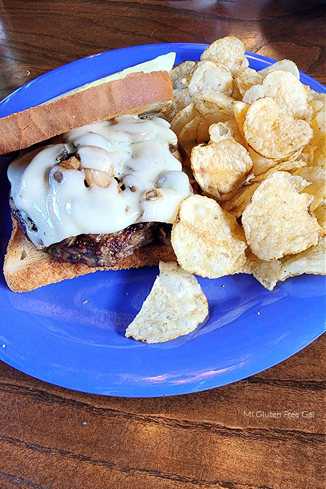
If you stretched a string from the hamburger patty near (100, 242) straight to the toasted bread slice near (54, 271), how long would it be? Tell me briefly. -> Straight line: 1.9 inches.
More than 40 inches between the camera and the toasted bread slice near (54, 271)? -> No.
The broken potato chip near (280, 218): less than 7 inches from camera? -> No.
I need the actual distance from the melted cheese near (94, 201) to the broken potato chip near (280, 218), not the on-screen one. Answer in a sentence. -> My estimate is 4.5 inches.
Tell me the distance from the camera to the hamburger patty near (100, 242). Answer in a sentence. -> It's roughly 16.3 inches from the lens.
